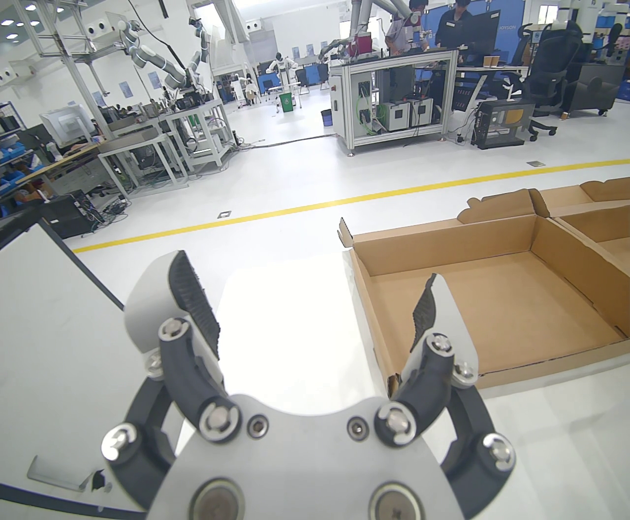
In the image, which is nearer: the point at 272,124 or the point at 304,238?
the point at 304,238

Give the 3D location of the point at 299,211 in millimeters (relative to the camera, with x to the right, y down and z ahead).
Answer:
(-69, -465, 2093)

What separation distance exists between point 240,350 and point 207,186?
3097 millimetres

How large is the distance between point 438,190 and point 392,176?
50.4 centimetres

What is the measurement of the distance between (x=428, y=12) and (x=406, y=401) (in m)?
4.24

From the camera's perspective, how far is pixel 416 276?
15.59 inches

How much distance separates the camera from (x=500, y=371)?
0.713 feet

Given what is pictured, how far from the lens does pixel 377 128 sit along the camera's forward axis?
287.5cm

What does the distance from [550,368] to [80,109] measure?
4.92 m

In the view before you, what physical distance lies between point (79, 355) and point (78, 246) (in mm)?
2881

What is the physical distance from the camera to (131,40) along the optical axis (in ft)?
7.85

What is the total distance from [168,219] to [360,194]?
6.598ft

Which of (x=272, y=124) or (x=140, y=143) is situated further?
(x=272, y=124)

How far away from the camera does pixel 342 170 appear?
2.60 metres

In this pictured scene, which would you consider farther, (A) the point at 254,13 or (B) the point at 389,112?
(A) the point at 254,13

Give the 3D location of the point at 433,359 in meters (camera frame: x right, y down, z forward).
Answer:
(0.041, 0.031, 0.075)

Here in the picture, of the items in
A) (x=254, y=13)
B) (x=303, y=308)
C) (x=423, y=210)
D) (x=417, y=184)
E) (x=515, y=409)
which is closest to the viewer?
(x=515, y=409)

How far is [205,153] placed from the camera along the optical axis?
135.08 inches

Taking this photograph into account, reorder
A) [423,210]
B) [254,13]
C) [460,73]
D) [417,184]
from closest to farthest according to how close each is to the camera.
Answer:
[423,210] < [417,184] < [460,73] < [254,13]

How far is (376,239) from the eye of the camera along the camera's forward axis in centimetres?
39.3

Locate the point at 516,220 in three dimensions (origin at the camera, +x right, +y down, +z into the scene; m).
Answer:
(0.345, -0.071, 0.370)

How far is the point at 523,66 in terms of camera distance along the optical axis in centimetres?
224.8

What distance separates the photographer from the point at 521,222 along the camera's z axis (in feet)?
1.22
